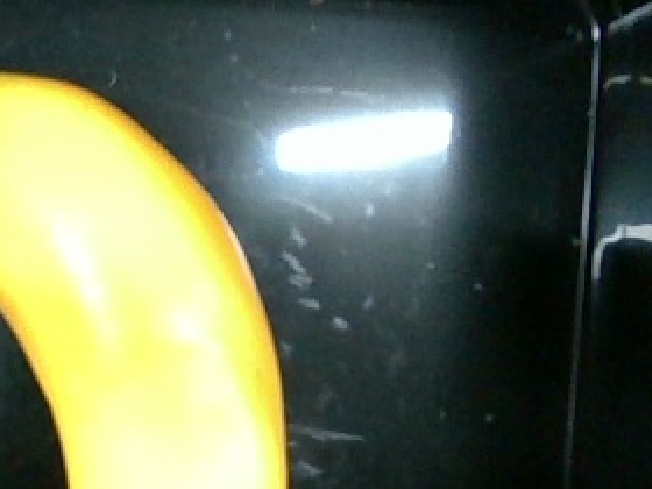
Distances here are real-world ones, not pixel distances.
The Euclidean distance from pixel (557, 320) to pixel (513, 215) measures 22mm.
The distance from the camera to pixel (513, 215) comes out to 178mm.
Pixel (434, 57) lies at roughly 175mm from the camera.
